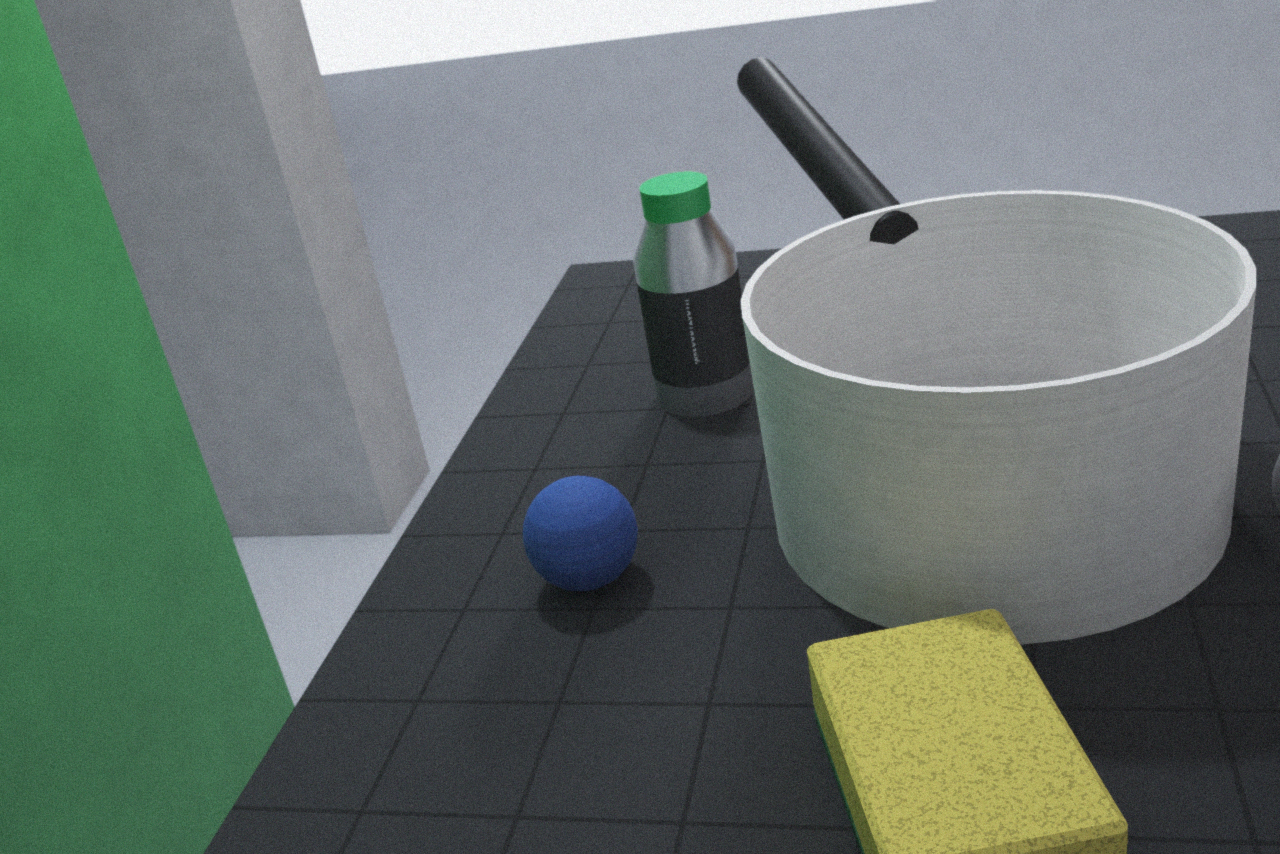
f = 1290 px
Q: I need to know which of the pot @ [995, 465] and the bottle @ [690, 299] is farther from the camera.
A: bottle
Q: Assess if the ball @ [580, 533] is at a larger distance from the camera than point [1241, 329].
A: Yes.
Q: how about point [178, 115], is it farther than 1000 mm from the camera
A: Yes.
